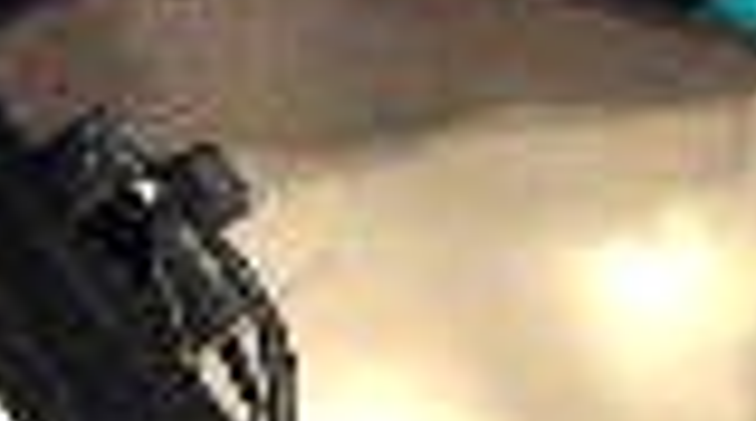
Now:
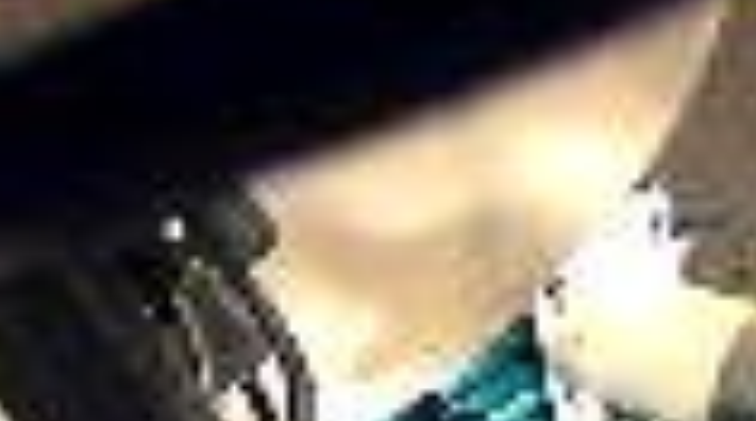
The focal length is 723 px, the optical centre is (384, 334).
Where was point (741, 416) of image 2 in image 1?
out of view
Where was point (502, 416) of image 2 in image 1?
out of view
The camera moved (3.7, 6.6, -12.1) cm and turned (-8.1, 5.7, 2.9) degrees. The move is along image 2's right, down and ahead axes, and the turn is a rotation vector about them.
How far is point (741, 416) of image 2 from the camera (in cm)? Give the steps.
In image 1: out of view, so can't triangulate
Depth by eye ≈ 38.2 cm
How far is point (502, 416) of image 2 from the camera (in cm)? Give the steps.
In image 1: out of view, so can't triangulate
Depth by eye ≈ 49.0 cm
